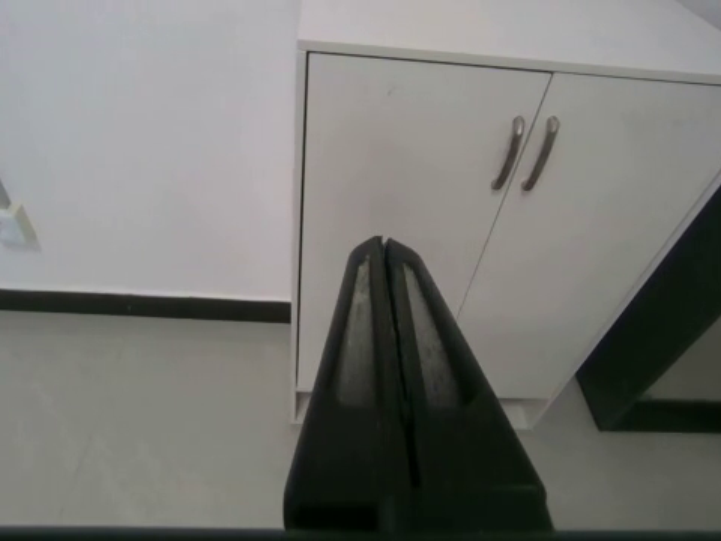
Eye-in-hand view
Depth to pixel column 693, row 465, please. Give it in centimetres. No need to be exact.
118 cm
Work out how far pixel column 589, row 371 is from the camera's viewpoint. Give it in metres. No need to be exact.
1.24 m
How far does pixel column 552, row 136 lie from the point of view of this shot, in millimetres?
596 mm
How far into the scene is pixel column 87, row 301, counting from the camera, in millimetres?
1196 mm
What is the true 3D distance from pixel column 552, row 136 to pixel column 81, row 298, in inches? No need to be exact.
44 in
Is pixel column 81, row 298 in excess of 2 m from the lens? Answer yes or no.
no
